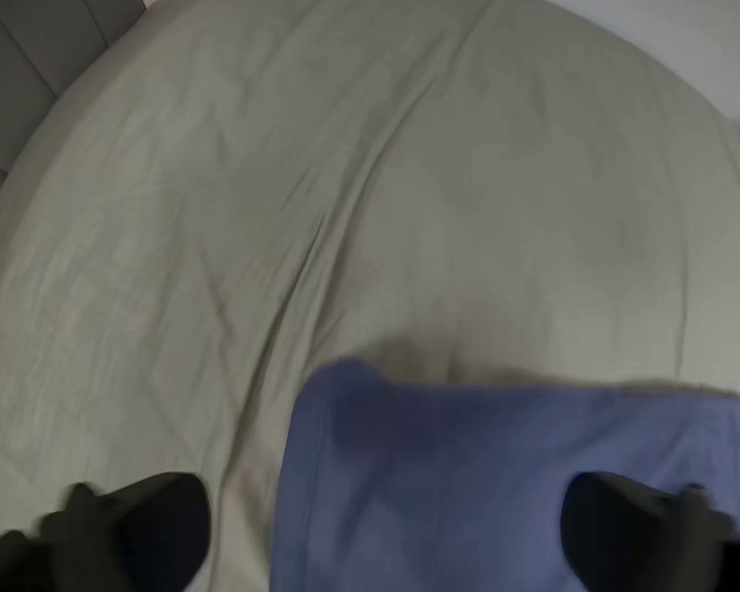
camera to the spot at <340, 312> distance pls
(a) 89 millimetres
(b) 284 millimetres
(c) 159 millimetres
c
Is the spot at <337, 308> at less than 90 millimetres from the camera?
(a) Yes
(b) No
b
How far back from the lens is the spot at <400, 198>?
(a) 180 millimetres
(b) 106 millimetres
a
From the camera, how far is the spot at <234, 200>?
(a) 319 millimetres
(b) 103 millimetres
(c) 181 millimetres
c
